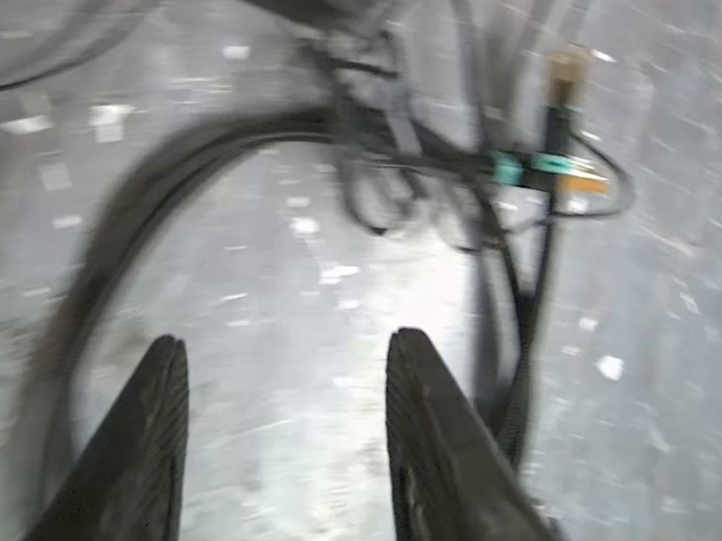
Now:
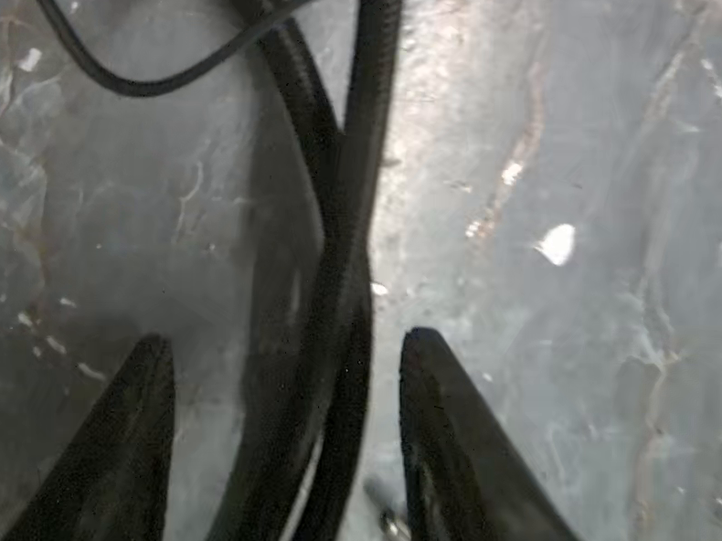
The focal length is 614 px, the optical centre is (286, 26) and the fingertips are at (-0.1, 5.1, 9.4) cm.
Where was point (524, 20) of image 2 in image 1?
[592, 245]
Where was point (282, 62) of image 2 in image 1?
[509, 258]
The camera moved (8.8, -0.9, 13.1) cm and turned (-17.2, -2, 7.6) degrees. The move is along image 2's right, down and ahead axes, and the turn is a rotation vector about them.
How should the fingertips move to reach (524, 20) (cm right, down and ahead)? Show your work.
In image 1: (592, 245)
Lens distortion: small
Without the rotation = (592, 245) rotated by (17.2, 2, -7.6) degrees = (617, 13)
Disparity in x = 617 - 524 = 93 px
Pixels from centre = 617 - 286 = 331 px
Depth = (focal length × move right - pixels from centre × move ahead) / disparity = (614 × 8.8 - 331 × 13.1) / 93 = (5403.2 - 4336.1) / 93 = 1067.1 / 93 = 11.5 cm
Right of the camera = (x - centre x) × depth / focal length = (524 - 286) × 11.5 / 614 = 4.5 cm
Down from the camera = (y - centre y) × depth / focal length = (20 - 26) × 11.5 / 614 = -0.1 cm
Offset = (right, down, depth) - fingertips = (4.5, -0.1, 11.5) - (-0.1, 5.1, 9.4) = (4.6, -5.2, 2.1) cm
Would the fingertips close on that exact spot? no
